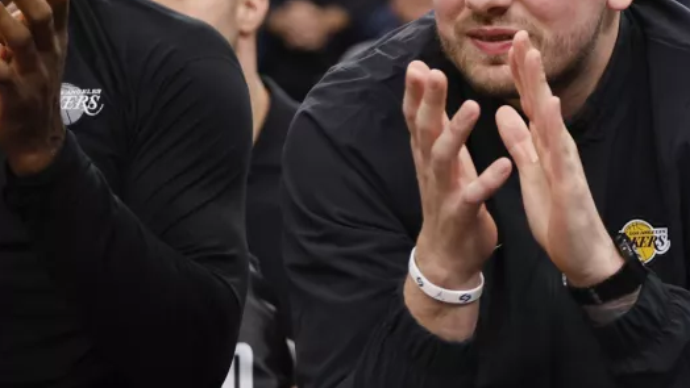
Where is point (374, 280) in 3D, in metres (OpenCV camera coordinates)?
(0.05, 0.14, 5.43)

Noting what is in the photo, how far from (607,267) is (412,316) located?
31cm

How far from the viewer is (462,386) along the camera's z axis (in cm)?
506

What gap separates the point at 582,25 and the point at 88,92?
2.88ft

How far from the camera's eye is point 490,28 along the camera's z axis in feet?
17.3

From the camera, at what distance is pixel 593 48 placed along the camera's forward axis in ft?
18.1

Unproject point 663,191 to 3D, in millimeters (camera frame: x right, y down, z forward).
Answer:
(509, -4, 5544)

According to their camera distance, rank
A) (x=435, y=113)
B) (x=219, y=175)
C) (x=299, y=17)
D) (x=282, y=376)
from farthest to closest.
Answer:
1. (x=299, y=17)
2. (x=282, y=376)
3. (x=219, y=175)
4. (x=435, y=113)

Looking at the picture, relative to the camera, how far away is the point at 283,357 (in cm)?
779

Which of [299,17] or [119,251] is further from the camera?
[299,17]

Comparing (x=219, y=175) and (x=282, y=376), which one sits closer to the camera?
(x=219, y=175)

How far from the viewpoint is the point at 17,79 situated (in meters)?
4.87

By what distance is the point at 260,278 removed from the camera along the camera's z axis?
8.06 m

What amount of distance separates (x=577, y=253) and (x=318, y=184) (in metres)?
0.90

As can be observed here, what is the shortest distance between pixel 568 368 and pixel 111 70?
96 cm

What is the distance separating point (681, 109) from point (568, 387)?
19.9 inches

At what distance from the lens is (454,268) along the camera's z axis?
492cm

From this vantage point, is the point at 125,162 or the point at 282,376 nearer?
the point at 125,162

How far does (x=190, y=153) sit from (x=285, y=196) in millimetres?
229

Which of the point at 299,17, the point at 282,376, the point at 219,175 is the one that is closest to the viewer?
the point at 219,175

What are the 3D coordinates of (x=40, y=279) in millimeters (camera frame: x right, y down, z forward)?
(-492, 138, 5569)

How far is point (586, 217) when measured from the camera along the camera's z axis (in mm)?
4830

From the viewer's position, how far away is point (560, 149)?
4835 mm
